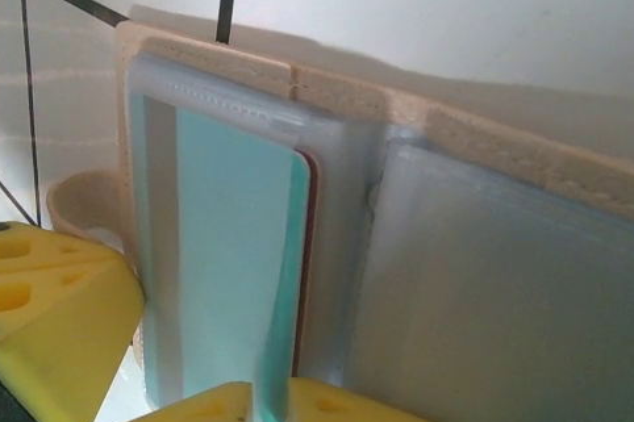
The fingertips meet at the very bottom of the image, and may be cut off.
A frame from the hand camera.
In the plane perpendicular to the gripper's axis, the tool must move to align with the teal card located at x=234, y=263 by 1 centimetre left and 2 centimetres up.
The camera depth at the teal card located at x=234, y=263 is 10 centimetres.
